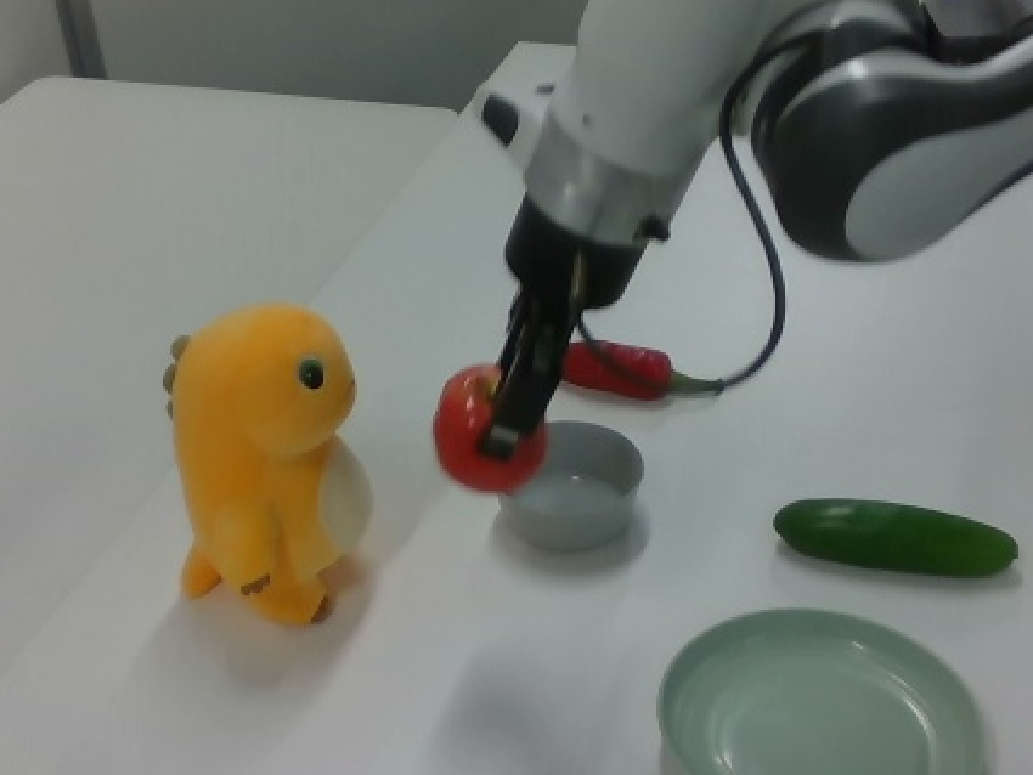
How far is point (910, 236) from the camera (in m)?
0.700
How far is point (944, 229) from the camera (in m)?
0.706
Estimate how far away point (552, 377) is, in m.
0.820
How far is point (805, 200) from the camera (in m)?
0.700
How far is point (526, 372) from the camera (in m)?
0.818
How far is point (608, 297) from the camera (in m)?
0.826
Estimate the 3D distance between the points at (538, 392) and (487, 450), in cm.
7.6
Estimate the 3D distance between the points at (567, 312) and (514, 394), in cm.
5.5
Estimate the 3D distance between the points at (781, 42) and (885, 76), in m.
0.066
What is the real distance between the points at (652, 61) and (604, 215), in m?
0.089
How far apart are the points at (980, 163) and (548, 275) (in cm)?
23.2
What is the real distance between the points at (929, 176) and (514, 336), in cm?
26.1
